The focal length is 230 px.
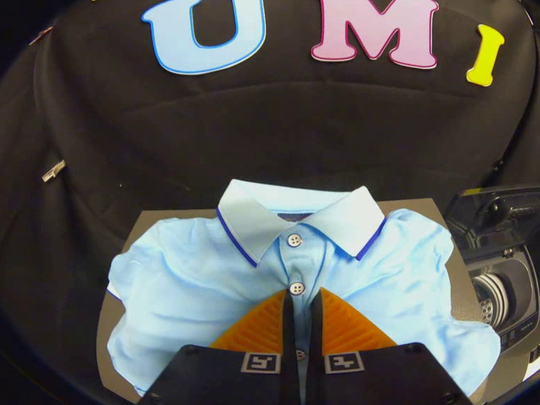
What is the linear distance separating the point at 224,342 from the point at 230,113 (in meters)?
0.630

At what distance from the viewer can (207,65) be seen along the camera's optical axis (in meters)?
0.477

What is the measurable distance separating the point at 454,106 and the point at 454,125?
0.282ft

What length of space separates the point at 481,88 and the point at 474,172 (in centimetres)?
45.3

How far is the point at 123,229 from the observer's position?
36.48 inches

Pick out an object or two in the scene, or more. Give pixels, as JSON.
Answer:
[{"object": "small dark washing machine", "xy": [515, 298]}, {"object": "light blue polo shirt", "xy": [188, 284]}, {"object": "grey table", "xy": [146, 220]}]

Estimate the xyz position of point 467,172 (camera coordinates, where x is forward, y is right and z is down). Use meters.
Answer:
(0.709, 0.833, -0.153)

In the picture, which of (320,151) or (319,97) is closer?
(319,97)

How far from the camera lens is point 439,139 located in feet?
2.016

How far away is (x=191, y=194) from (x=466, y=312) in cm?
86.4

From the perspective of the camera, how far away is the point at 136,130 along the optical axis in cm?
61.5

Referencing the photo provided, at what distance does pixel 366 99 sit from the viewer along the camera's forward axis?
0.548m

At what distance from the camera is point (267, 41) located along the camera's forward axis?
1.415ft

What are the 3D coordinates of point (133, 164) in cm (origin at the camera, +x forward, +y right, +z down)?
(72.1, -50.0, -15.3)

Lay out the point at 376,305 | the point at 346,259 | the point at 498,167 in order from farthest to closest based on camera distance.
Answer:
the point at 498,167
the point at 346,259
the point at 376,305

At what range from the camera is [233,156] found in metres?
0.710

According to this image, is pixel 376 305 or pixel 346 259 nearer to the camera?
pixel 376 305

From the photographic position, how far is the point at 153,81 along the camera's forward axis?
1.613ft
